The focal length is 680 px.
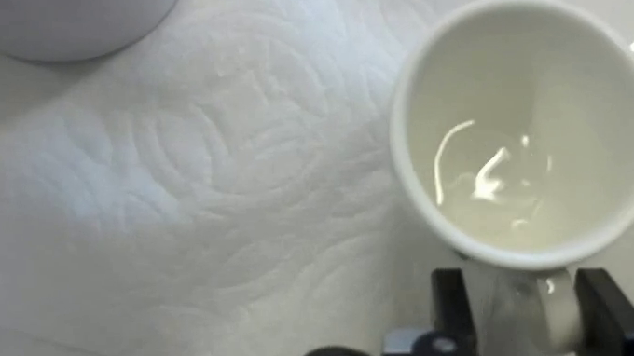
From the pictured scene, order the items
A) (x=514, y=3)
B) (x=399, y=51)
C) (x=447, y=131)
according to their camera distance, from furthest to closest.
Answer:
(x=399, y=51) > (x=447, y=131) > (x=514, y=3)

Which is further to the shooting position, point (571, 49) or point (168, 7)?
point (168, 7)

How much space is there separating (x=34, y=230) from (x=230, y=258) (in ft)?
0.165

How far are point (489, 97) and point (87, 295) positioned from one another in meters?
0.115

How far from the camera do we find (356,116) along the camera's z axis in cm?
19.2

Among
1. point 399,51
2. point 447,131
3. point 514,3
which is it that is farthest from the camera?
point 399,51

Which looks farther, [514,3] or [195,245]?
[195,245]

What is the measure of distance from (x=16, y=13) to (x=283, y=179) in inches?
2.84

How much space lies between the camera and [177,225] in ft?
0.611

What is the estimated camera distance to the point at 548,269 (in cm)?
15.0

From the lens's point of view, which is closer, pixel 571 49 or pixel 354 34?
pixel 571 49

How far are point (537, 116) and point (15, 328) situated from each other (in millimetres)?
144

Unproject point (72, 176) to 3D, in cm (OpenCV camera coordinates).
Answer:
(-6.3, 0.0, 18.9)

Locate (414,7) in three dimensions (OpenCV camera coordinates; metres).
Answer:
(0.028, -0.049, 0.199)

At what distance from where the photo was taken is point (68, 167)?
18.9 centimetres

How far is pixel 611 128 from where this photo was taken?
0.157 meters

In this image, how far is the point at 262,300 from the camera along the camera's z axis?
0.183 meters

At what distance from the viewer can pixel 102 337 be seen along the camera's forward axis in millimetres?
181

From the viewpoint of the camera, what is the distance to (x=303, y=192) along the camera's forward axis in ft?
0.617

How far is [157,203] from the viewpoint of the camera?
18.8 centimetres

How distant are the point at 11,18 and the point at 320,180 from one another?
0.266ft

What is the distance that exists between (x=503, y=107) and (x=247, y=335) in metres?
0.090

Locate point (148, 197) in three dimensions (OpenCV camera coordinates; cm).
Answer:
(-4.4, 0.5, 18.8)
